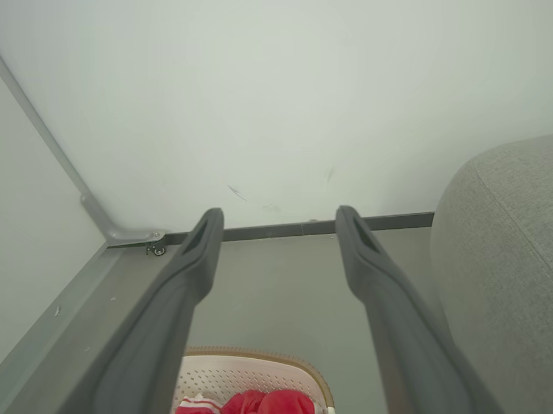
Find the distance between the basket at (253, 368) and the camera. I need it in inches.
That's 17.9 in.
What's the camera depth reading for pixel (375, 77), in inches?
About 24.3 in.
How much distance lies between the basket at (253, 368) and pixel (164, 219), point to point, in inches?
That's roughly 25.5 in.
Tell me the distance from the camera to pixel (478, 170). I need it in inches.
15.5 in.
what depth is pixel (90, 67) at
I need it in inches.
It's roughly 28.1 in from the lens.
Find the distance between pixel (422, 279) and the camera. I need it in inches.
Estimated at 26.5 in.
